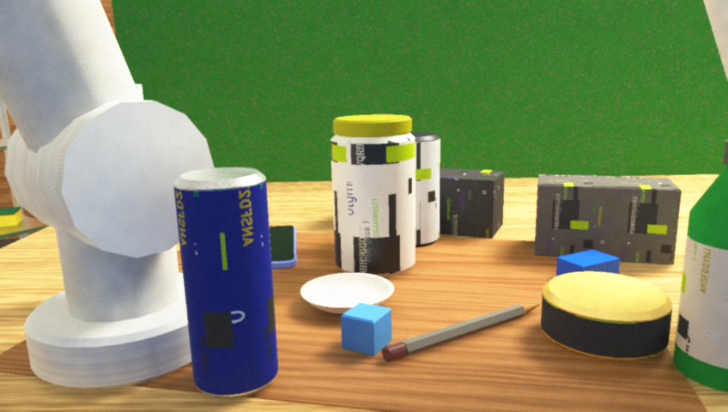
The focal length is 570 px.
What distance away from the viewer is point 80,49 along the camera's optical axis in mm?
328

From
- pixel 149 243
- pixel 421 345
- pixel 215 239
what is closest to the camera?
pixel 215 239

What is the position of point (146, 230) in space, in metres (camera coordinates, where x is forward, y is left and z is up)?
(0.356, 0.136, -0.015)

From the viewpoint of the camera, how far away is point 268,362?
1.145 feet

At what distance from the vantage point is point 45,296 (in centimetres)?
51.6

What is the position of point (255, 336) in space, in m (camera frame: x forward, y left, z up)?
(0.338, 0.064, -0.077)

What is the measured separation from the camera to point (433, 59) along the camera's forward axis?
0.98 m

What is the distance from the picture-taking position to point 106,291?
1.204ft

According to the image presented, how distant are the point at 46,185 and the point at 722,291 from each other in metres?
0.40

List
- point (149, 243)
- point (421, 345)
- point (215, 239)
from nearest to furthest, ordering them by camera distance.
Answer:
point (215, 239)
point (149, 243)
point (421, 345)

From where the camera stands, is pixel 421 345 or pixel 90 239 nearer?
pixel 90 239

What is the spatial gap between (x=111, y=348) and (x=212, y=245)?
0.331ft

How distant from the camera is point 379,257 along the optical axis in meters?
0.53

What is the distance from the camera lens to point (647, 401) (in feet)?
1.08

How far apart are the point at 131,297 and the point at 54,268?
0.28 m

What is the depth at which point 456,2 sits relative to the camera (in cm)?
95.4

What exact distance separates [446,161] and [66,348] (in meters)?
0.76

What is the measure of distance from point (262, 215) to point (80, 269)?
5.18 inches

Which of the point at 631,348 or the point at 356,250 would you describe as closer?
the point at 631,348

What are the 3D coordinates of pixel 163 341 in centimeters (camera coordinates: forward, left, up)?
(36.4, 12.8, -8.6)

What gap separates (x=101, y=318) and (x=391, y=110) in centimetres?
70.6

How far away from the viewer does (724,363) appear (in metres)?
0.34

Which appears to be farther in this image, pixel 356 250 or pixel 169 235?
pixel 356 250
